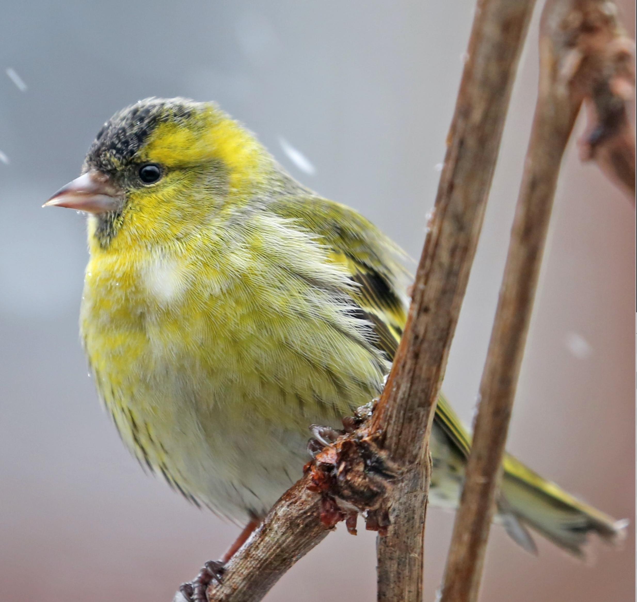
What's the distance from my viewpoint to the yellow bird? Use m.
Approx. 0.142 m
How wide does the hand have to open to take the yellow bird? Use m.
Approx. 0.045 m
